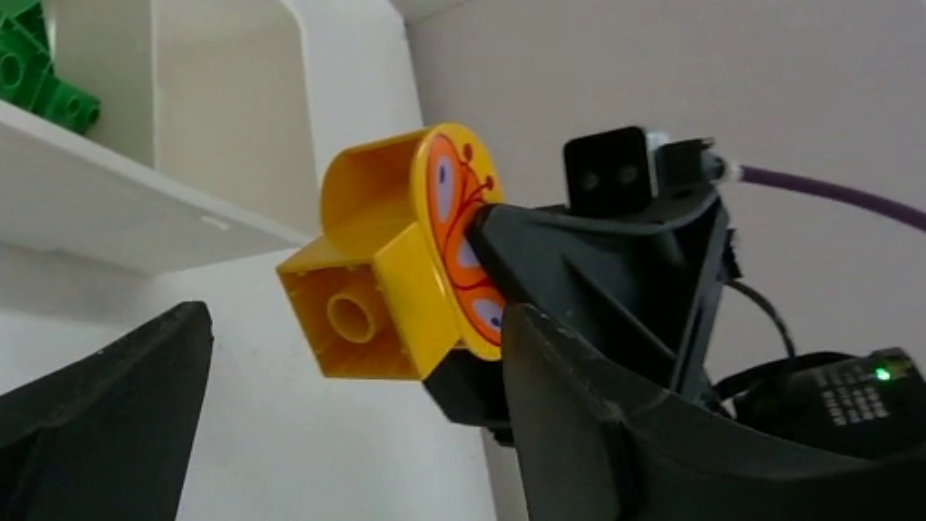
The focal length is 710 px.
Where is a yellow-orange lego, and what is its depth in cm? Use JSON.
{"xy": [391, 293], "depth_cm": 15.4}
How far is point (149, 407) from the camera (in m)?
0.111
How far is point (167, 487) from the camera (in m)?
0.122
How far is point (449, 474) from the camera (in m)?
0.656
